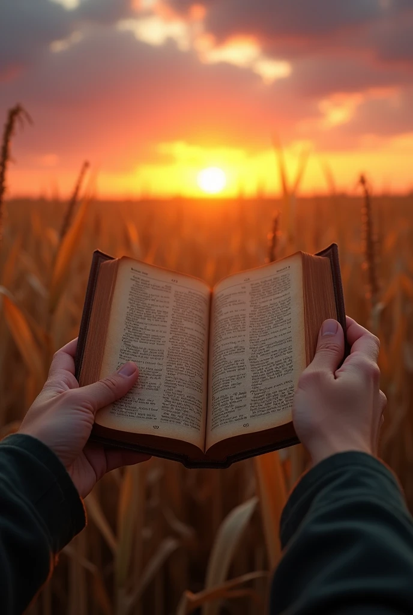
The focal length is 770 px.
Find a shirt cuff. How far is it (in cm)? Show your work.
Location: (324, 480)
Edges: (281, 516), (378, 459)
Apparent span = √((378 − 281)² + (516 − 459)²) = 113 px
Physical span ≈ 7.4 cm
Depth = focal length × physical span / apparent span = 770 × 7.4 / 113 = 50.4 cm
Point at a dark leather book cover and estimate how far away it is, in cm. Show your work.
Location: (174, 456)
Edges: (77, 378), (347, 347)
Apparent span = √((347 − 77)² + (378 − 347)²) = 272 px
Physical span ≈ 23.5 cm
Depth = focal length × physical span / apparent span = 770 × 23.5 / 272 = 66.5 cm
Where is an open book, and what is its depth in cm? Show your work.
Location: (204, 353)
Edges: (81, 384), (344, 318)
Apparent span = √((344 − 81)² + (384 − 318)²) = 271 px
Physical span ≈ 23.7 cm
Depth = focal length × physical span / apparent span = 770 × 23.7 / 271 = 67.3 cm
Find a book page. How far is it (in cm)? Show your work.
Location: (256, 349)
Edges: (237, 433), (274, 263)
Apparent span = √((274 − 237)² + (433 − 263)²) = 174 px
Physical span ≈ 15.0 cm
Depth = focal length × physical span / apparent span = 770 × 15.0 / 174 = 66.4 cm
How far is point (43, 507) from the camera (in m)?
0.555
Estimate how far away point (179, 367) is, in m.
0.667
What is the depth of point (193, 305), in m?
0.718
